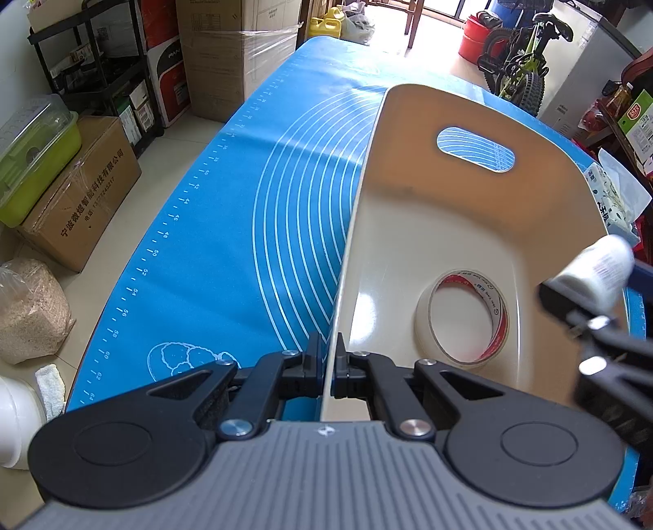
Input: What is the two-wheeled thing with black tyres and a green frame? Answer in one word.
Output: Bicycle
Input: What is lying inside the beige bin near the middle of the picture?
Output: A roll of tape
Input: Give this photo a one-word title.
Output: Workspace
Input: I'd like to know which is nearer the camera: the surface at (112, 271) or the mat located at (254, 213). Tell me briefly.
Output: The mat located at (254, 213), by the look of it.
